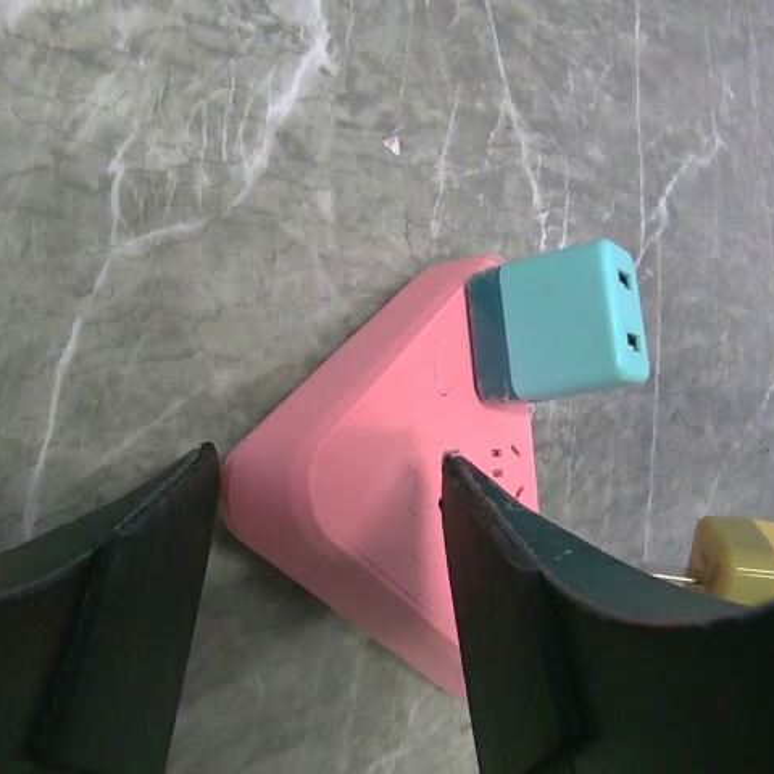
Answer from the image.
[request] How far to go forward till I'm level with the teal plug at (x=555, y=318)?
[reply] 4.6 cm.
[request] Am I to the right of the yellow plug at (x=745, y=560), meaning I should slide left? (yes/no)
[reply] no
[request] Report fingertip-to-pink socket block at (x=332, y=491) range.
[reply] About 1.2 cm from the pink socket block at (x=332, y=491).
[request] Is the robot's tool lined up with the teal plug at (x=555, y=318), allowing 5 cm of error? (yes/no)
[reply] no
